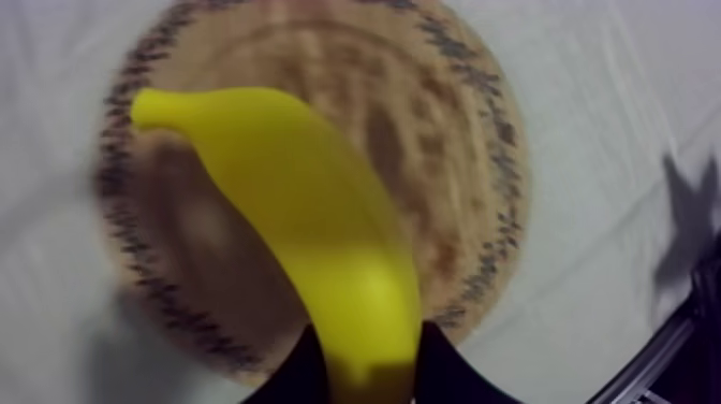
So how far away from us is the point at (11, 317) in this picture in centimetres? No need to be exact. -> ~20 centimeters
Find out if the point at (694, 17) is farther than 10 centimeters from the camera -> yep
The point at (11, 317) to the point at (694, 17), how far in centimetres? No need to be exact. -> ~62 centimeters
